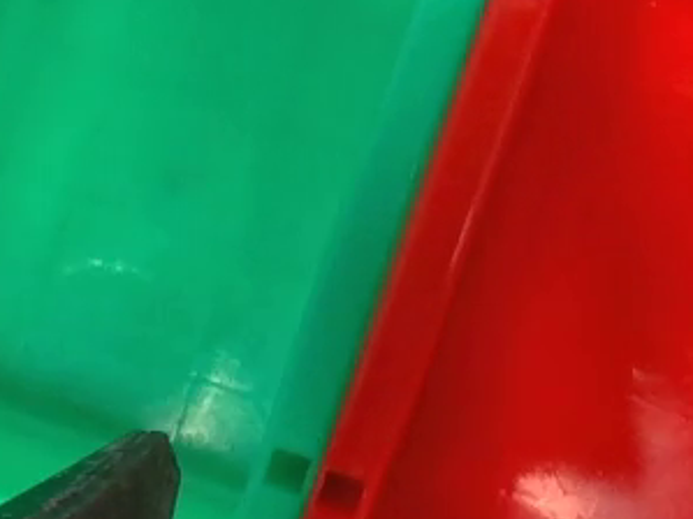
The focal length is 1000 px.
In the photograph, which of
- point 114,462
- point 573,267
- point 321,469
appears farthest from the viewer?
point 573,267

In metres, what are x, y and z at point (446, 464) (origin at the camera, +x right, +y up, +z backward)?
(0.024, -0.049, -0.237)

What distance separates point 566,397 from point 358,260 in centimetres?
9.2

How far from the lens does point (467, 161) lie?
0.162 metres

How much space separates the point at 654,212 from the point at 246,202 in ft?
0.317

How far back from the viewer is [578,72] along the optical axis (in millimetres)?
233

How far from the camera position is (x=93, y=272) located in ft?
0.814

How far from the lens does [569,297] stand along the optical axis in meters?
0.234

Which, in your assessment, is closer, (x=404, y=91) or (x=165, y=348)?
(x=404, y=91)

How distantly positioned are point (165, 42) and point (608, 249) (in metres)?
0.115

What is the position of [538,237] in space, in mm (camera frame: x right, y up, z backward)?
(46, 5, -235)

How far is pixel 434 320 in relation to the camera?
164mm

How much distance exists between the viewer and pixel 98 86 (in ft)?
0.813

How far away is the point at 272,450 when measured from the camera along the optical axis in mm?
166

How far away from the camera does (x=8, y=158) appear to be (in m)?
0.249

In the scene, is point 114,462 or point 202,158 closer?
point 114,462

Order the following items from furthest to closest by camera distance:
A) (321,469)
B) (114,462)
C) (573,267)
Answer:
(573,267) → (321,469) → (114,462)

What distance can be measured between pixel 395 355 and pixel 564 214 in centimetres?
8.7

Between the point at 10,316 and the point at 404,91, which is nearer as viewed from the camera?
the point at 404,91

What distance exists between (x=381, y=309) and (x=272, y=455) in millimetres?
30

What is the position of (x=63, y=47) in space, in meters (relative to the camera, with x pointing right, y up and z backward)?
(-0.066, 0.050, -0.248)

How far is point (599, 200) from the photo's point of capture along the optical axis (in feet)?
0.764

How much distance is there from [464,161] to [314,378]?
1.69 inches
